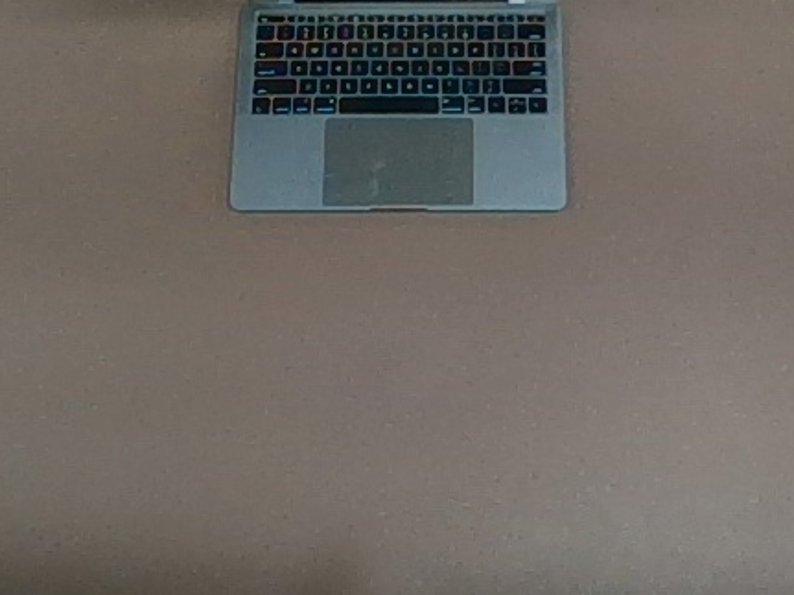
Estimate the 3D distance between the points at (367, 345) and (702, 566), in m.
0.34
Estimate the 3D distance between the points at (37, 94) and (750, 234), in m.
0.67
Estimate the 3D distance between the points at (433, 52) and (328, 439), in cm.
36.7
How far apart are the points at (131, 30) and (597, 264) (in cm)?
49.4
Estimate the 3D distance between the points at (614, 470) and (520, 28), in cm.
41.4
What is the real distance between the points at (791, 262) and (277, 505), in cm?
49.9
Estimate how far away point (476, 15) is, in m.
1.14
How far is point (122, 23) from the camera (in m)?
1.15
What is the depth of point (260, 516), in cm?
101.0
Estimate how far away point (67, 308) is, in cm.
106.2
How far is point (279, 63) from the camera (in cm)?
113.0
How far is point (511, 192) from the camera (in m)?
1.09
